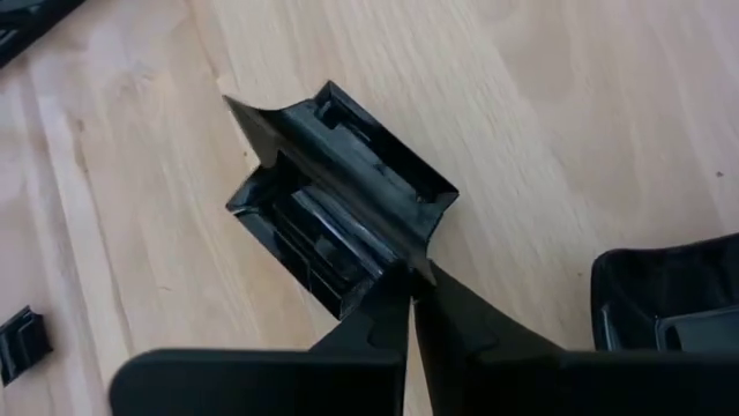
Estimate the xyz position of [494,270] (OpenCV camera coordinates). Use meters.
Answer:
(0.092, 0.044, 0.276)

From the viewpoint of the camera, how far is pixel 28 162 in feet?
1.489

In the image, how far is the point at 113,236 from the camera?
39.5 cm

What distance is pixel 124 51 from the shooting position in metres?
0.431

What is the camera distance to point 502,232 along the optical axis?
0.278 m

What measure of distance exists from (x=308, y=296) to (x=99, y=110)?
1.125 feet

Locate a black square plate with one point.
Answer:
(335,198)

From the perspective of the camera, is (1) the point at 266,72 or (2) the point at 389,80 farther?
(1) the point at 266,72

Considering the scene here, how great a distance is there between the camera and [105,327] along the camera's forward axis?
1.250ft

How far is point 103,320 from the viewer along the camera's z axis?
0.383 meters

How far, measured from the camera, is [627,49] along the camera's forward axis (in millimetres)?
271

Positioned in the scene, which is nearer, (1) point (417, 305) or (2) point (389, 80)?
(1) point (417, 305)

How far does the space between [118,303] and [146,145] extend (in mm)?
168

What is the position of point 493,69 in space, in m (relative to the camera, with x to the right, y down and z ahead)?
(0.099, -0.114, 0.298)

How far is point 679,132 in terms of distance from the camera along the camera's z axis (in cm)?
25.3

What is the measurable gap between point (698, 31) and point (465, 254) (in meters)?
0.225

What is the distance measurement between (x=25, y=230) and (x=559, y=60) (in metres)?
0.593

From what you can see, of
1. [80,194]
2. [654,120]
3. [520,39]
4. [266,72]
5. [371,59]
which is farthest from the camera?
[80,194]
